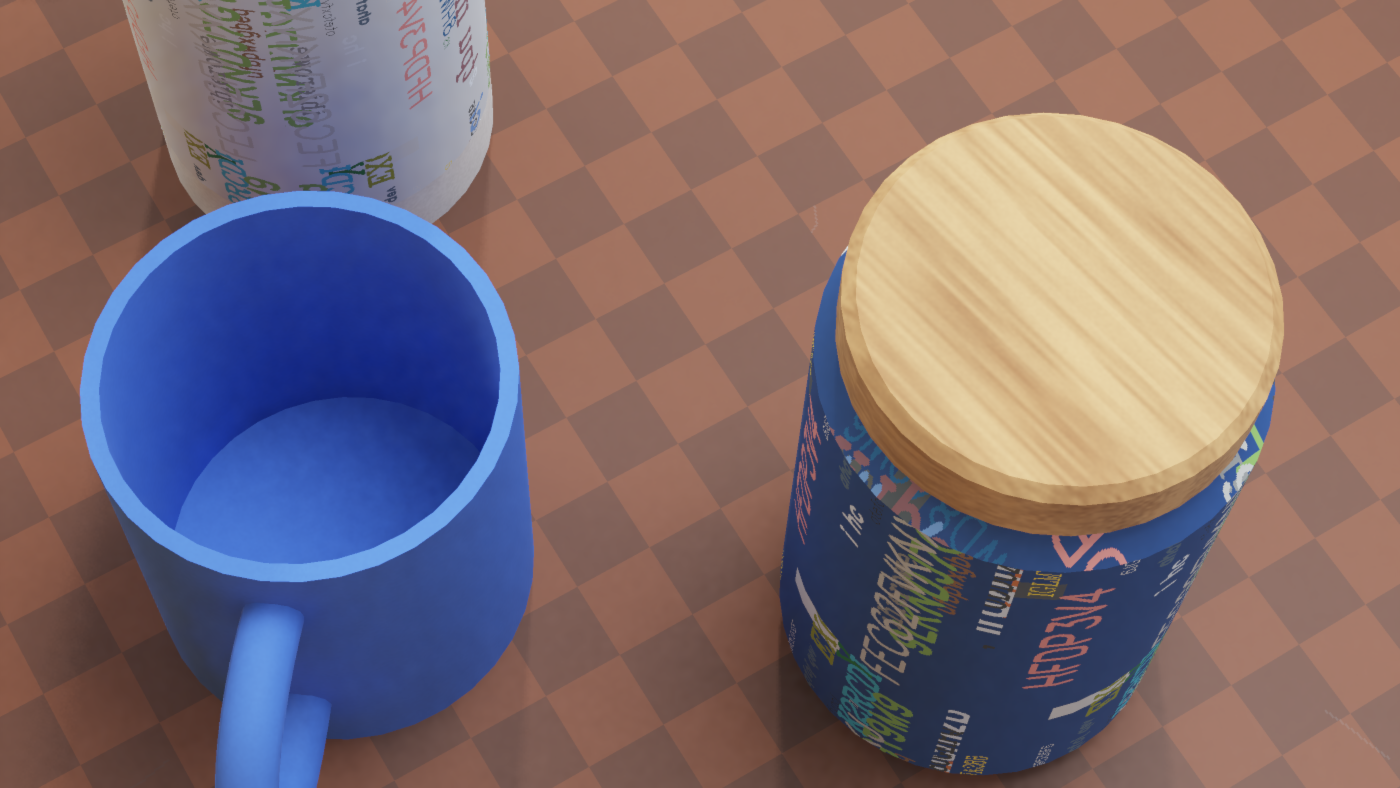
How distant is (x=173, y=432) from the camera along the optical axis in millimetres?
464

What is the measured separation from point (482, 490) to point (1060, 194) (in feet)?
0.336

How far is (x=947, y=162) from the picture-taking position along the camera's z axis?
382 millimetres

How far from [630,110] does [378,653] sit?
144 millimetres

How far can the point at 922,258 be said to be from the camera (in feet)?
1.231

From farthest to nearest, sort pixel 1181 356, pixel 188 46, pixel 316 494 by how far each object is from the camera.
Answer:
pixel 316 494 → pixel 188 46 → pixel 1181 356

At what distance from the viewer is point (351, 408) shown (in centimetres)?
49.3

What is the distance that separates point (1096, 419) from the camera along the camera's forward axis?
0.364 m

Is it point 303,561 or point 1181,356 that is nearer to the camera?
point 1181,356

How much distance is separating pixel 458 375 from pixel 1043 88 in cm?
14.5

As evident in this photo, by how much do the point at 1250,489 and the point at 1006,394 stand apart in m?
0.144

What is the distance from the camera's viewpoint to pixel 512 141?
0.524 metres

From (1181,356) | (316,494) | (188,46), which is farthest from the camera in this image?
(316,494)

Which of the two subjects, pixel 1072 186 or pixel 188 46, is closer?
pixel 1072 186

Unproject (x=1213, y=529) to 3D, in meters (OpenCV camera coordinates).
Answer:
(0.078, 0.020, 0.391)

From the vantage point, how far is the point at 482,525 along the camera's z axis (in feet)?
1.377

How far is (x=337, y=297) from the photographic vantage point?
0.457m

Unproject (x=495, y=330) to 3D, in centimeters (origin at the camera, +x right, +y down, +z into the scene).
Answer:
(-3.3, -1.0, 42.0)

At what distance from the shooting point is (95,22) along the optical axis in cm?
53.4

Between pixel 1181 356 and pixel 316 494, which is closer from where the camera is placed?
pixel 1181 356

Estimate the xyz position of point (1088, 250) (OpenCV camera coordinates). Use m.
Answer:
(0.057, -0.021, 0.376)

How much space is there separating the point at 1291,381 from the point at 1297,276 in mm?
24
